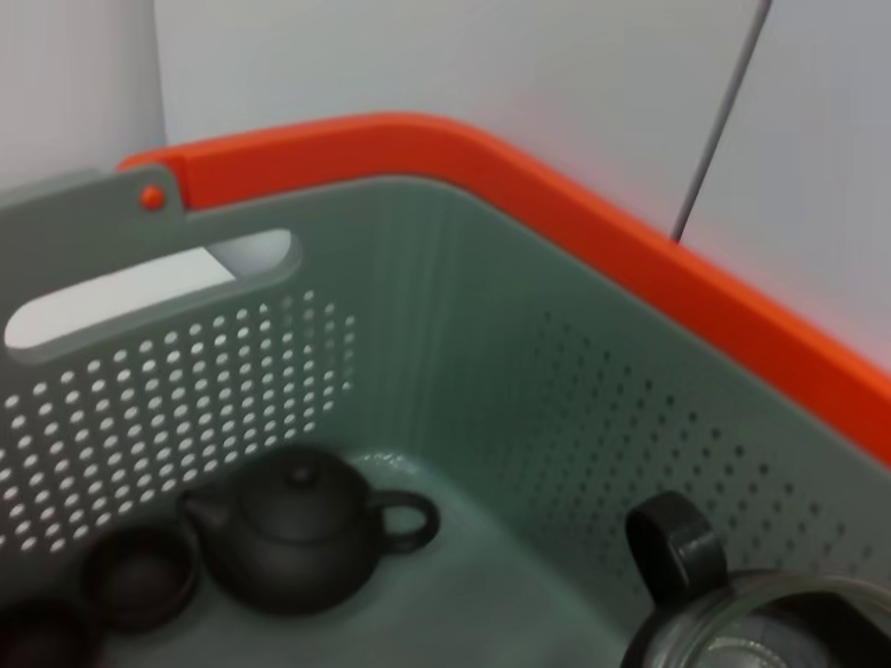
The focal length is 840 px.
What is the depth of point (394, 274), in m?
0.38
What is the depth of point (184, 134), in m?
0.59
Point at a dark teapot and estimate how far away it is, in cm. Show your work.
Pixel: (295, 536)
Opposite edges: (211, 571), (382, 491)
Size in the image = √((382 − 211)² + (571 − 491)²) = 189 px
True size ≈ 8.2 cm
Depth = focal length × true size / size in the image = 840 × 8.2 / 189 = 36.4 cm
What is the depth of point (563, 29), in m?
0.31
